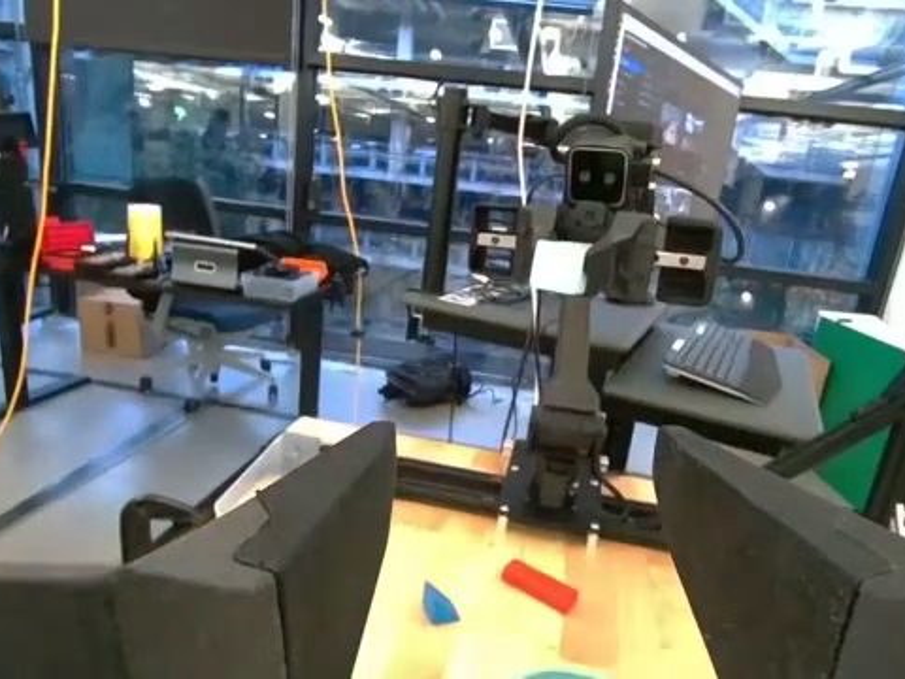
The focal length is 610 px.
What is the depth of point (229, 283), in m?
2.067
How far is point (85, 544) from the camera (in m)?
2.006
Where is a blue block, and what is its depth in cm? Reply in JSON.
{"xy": [438, 606], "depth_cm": 58.4}
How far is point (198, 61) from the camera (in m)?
3.500
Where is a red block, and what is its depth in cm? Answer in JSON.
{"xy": [526, 578], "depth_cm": 63.9}
